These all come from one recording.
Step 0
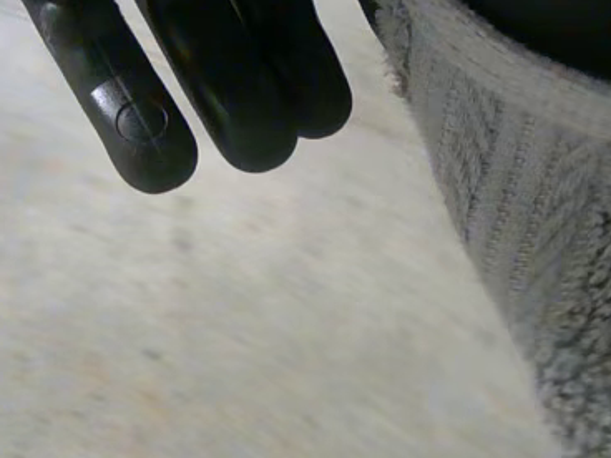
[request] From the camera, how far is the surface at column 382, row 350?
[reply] 20.4 inches.
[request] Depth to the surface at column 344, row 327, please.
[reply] 21.0 inches.
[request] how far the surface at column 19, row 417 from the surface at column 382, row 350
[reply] 13.7 inches.
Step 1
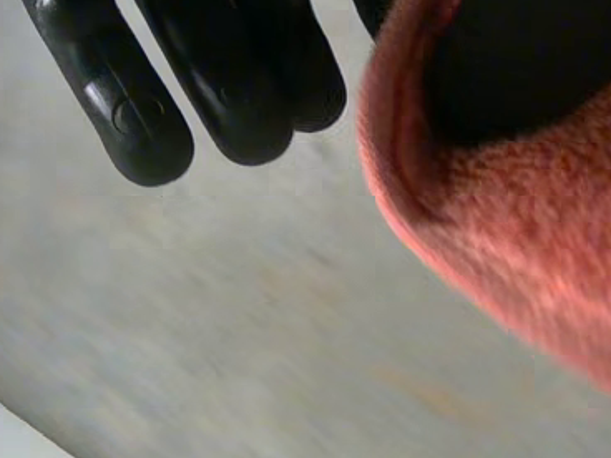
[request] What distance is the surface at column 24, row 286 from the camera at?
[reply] 31.8 inches.
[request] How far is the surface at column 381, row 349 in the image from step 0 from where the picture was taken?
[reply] 20.4 inches.
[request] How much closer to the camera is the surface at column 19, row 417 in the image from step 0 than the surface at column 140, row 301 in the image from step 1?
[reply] 3.7 inches.
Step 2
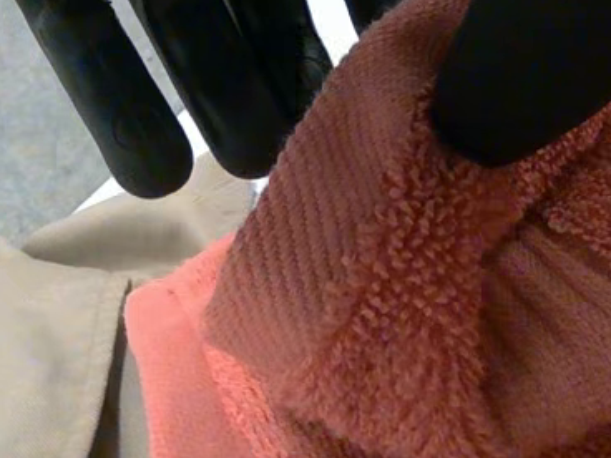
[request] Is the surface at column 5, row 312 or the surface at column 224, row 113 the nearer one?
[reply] The surface at column 224, row 113.
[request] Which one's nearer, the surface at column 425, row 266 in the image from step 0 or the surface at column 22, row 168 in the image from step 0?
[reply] The surface at column 425, row 266 in the image from step 0.
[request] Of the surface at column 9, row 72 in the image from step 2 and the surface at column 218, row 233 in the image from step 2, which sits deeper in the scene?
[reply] The surface at column 9, row 72 in the image from step 2.
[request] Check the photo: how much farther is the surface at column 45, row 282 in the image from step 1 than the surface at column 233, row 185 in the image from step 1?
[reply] 4.9 inches.
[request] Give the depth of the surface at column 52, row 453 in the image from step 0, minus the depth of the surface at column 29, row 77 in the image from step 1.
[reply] -9.3 inches.
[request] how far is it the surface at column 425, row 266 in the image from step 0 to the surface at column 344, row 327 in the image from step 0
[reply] 3.2 inches.
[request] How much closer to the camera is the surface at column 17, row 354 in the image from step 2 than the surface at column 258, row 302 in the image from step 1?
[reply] 17.4 inches.
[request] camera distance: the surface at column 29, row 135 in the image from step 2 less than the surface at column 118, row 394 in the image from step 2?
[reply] No.
